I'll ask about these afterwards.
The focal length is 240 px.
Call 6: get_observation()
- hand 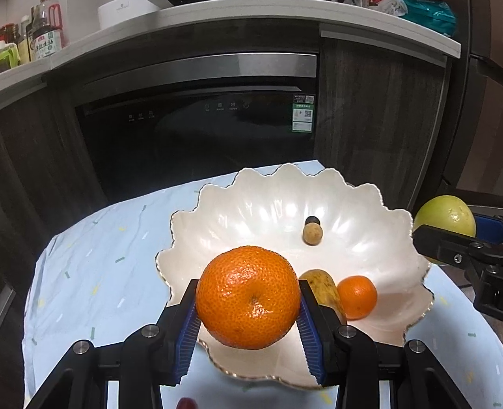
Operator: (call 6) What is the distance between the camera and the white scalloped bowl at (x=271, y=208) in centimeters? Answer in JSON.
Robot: {"value_cm": 33.0}
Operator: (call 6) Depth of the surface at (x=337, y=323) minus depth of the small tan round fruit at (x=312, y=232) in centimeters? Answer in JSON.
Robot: {"value_cm": -21.3}
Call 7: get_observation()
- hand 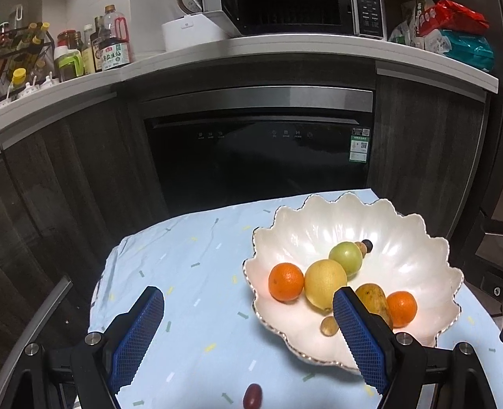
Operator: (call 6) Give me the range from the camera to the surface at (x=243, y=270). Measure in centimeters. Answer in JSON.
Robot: {"value_cm": 9.2}
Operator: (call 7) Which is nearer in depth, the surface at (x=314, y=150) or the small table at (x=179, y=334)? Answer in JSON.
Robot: {"value": "small table at (x=179, y=334)"}
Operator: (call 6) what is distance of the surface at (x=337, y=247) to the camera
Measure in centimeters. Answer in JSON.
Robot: {"value_cm": 29.5}
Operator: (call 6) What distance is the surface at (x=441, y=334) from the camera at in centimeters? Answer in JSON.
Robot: {"value_cm": 18.0}
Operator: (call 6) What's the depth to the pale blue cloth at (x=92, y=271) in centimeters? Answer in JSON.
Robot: {"value_cm": 27.1}
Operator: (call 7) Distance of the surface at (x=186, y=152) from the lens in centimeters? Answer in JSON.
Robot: {"value_cm": 63.0}
